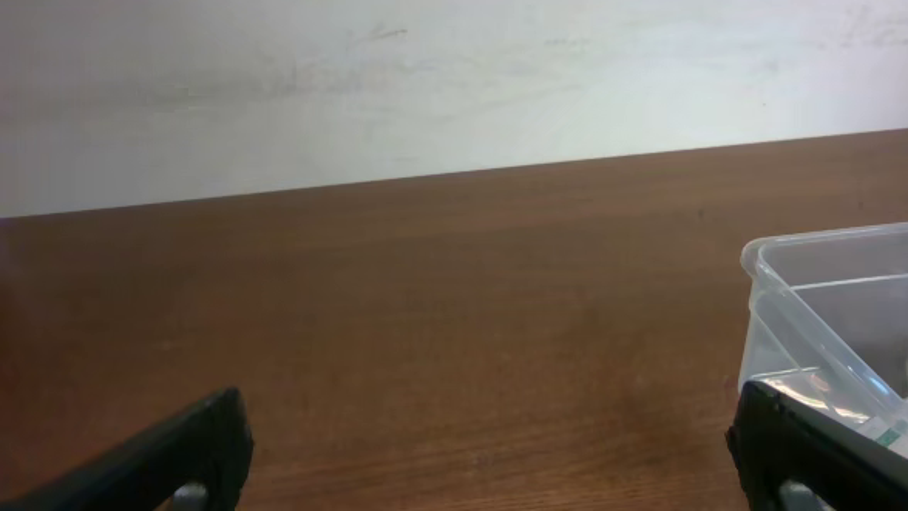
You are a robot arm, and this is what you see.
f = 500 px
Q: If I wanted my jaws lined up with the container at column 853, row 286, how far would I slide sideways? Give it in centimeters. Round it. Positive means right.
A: 20
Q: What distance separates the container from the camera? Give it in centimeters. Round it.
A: 28
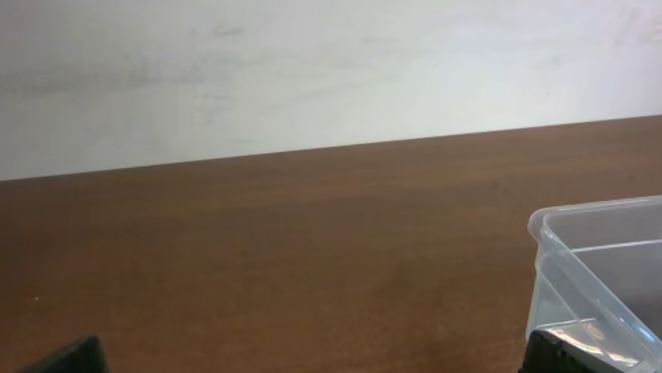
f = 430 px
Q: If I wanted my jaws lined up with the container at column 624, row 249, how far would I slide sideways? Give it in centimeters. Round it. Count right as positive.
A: 20
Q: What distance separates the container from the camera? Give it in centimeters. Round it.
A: 28
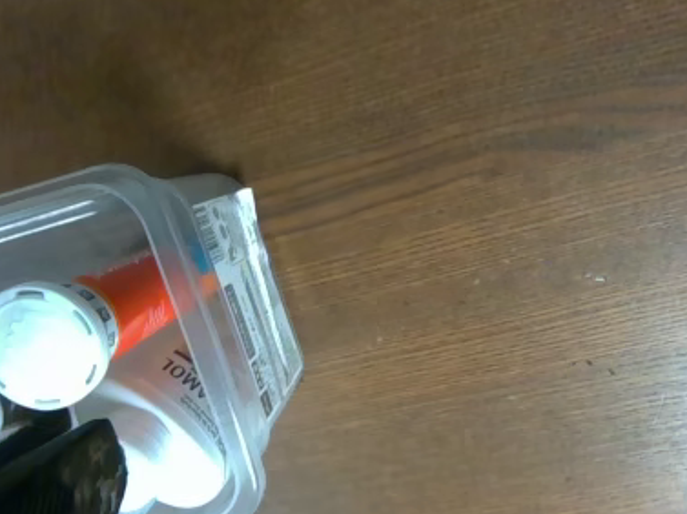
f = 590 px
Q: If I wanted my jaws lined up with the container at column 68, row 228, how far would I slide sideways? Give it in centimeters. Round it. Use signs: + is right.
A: -17
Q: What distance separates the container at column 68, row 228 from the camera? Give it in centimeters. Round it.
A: 30
